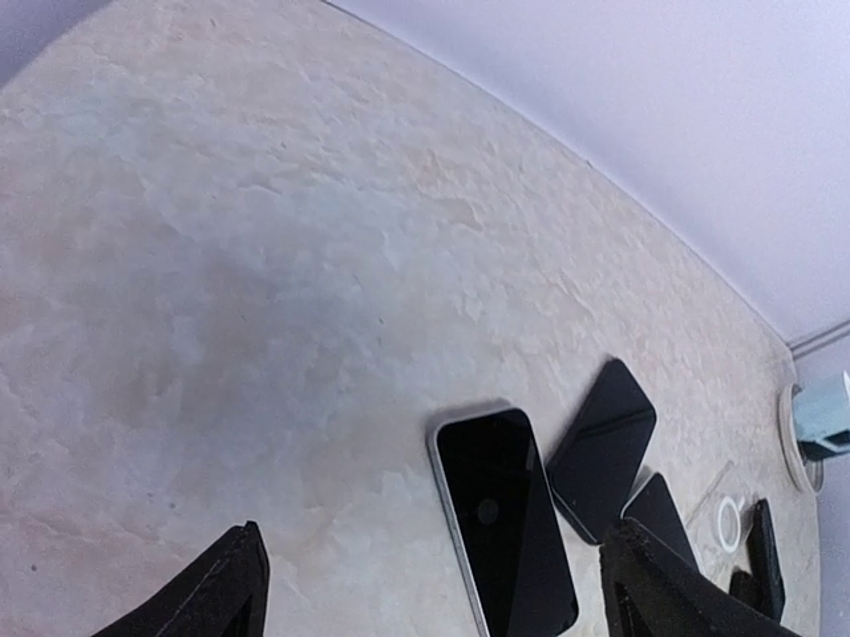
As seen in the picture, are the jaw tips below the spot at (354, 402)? Yes.
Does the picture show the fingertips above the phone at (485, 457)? No.
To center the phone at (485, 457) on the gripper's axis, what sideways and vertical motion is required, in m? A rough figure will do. It's 0.03 m to the right and 0.09 m down.
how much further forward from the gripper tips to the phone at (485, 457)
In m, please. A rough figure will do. I'd say 0.13 m.
